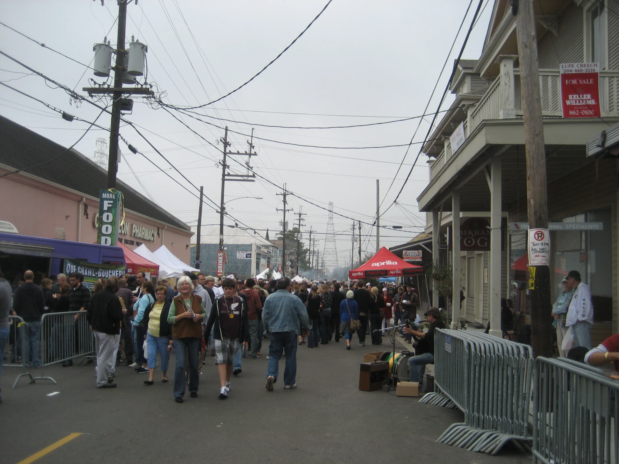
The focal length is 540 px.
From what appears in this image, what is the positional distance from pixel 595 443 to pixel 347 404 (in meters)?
4.54

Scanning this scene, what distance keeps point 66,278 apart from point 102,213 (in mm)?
4435

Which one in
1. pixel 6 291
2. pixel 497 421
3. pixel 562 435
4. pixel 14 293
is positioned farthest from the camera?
pixel 14 293

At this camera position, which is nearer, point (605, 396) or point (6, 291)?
point (605, 396)

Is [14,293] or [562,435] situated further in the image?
[14,293]

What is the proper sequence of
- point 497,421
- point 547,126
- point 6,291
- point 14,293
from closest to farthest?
point 497,421
point 6,291
point 547,126
point 14,293

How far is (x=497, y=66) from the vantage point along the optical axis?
1667 centimetres

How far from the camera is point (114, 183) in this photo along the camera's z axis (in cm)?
1644

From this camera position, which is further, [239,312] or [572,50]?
[572,50]

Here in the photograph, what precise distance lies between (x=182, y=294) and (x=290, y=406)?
2298mm

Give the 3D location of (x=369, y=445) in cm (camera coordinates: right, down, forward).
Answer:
(65, 230, 586)

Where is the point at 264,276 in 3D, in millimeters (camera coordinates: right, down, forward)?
(-2905, 2905, 35438)

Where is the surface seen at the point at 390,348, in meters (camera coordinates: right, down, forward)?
(2.27, 3.30, 15.34)

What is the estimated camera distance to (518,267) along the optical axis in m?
15.1

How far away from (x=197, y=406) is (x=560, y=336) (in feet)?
24.7

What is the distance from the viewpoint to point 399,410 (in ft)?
25.1

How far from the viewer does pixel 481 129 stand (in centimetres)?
985

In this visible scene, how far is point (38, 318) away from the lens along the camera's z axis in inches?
401

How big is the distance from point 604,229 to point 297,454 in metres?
8.48

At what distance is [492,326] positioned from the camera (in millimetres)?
10383

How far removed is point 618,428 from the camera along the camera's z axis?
3.43 m

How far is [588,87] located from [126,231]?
24.4 m

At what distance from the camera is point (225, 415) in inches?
278
